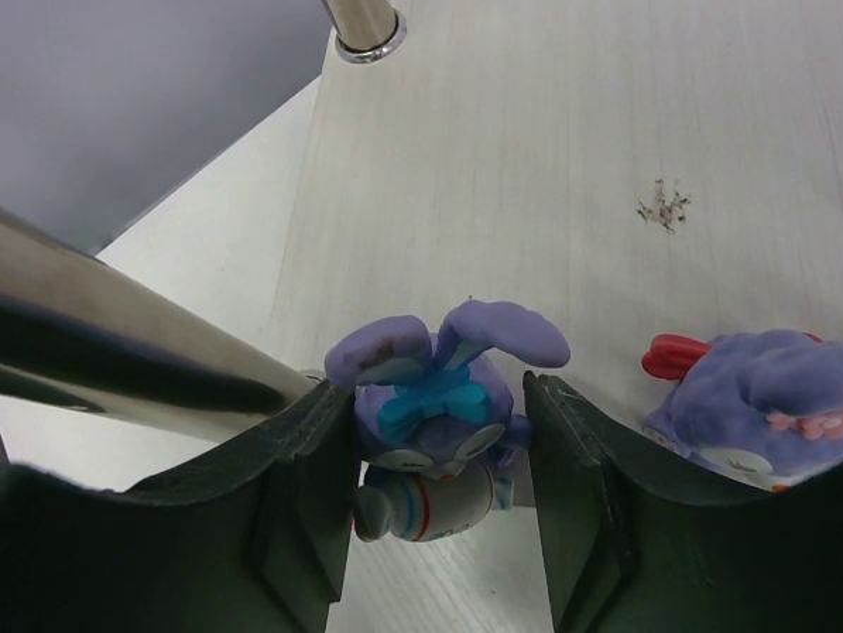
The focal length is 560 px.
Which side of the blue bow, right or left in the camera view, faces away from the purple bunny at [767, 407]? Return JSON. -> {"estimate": "left"}
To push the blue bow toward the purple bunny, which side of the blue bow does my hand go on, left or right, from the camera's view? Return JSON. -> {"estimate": "left"}
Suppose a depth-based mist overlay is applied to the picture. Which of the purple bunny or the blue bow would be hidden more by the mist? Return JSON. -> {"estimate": "the blue bow"}
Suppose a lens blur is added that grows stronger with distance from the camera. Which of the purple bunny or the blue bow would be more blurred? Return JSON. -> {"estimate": "the blue bow"}
